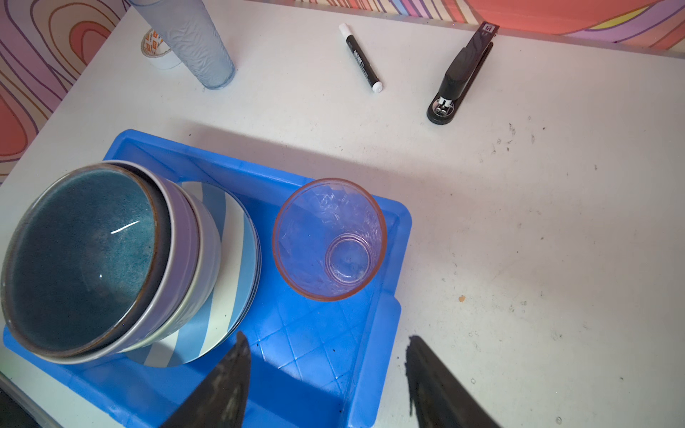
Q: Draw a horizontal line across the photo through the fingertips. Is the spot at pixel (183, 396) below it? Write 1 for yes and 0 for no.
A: 1.
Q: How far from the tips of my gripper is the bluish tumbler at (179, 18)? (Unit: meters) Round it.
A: Approximately 0.42 meters.
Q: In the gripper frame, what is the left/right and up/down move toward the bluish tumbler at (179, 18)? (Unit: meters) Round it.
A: To center the bluish tumbler at (179, 18) on the tool axis, the gripper moves 0.19 meters to the left and 0.16 meters up.
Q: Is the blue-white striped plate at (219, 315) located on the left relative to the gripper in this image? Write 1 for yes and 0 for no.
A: 1
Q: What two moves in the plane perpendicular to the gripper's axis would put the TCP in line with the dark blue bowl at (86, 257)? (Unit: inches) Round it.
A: In the gripper's frame, pointing the fingers straight at the dark blue bowl at (86, 257) calls for a shift of 9 inches to the left and 2 inches down.
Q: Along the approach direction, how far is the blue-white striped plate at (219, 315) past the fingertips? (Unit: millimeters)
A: 130 millimeters or so.
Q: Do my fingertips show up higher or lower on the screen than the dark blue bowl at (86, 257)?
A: In the shot, the fingertips appear lower than the dark blue bowl at (86, 257).
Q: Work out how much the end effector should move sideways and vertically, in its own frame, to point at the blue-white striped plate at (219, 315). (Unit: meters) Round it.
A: The sideways and vertical offset from the gripper's axis to the blue-white striped plate at (219, 315) is 0.12 meters to the left and 0.13 meters down.
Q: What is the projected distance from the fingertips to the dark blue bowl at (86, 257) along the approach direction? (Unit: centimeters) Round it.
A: 14 centimeters forward.
